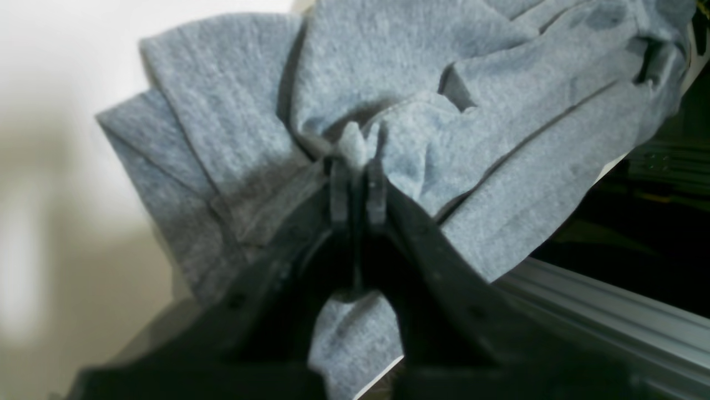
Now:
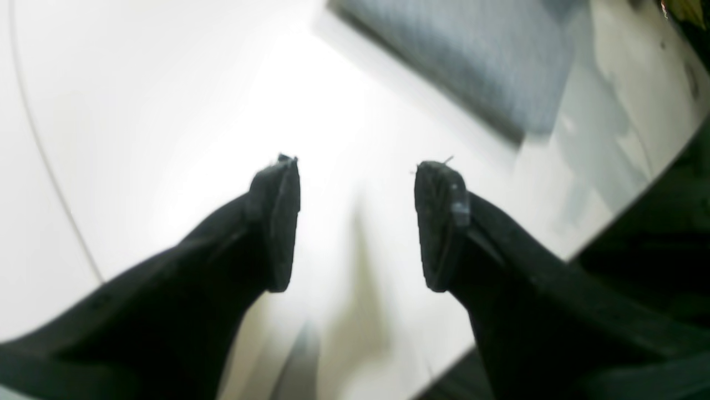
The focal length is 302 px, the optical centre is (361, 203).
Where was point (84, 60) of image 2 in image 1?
out of view
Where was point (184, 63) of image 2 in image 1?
out of view
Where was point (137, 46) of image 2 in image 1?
out of view
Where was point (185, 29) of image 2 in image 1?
out of view
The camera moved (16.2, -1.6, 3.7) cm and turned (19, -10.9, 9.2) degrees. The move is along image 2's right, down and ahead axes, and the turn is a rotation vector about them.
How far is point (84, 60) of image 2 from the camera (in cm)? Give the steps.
Same point in image 1: out of view, so can't triangulate
Estimated depth: about 14.8 cm
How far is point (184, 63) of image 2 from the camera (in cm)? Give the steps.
Same point in image 1: out of view, so can't triangulate
Estimated depth: about 16.5 cm
